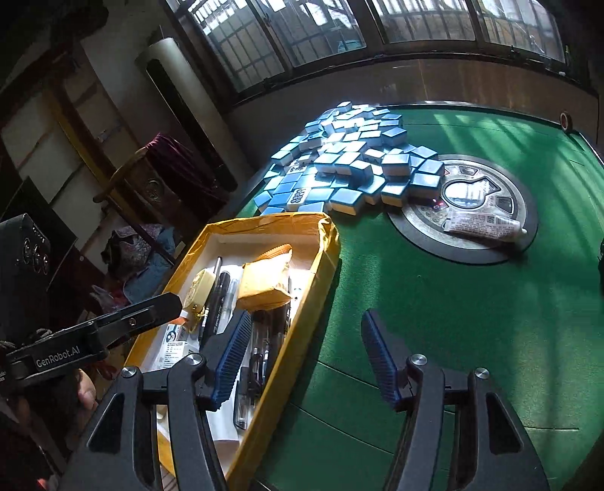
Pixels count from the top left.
Input: So is the orange packet at column 266, row 281 further from the camera than 100 mm, would you say? Write 1 for yes and 0 for no.
Output: 1
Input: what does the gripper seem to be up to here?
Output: picking up or sorting small items
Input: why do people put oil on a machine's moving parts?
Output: it cuts down friction so the parts wear out more slowly.
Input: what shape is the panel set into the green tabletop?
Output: it's round, like a disc.
Input: Give the depth of the spot at column 200, row 289 relative to the camera.
Output: 281 mm.
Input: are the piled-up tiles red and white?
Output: no, they're blue and white
Input: please estimate depth for the yellow-taped white box at column 321, row 264
Output: 218 mm.
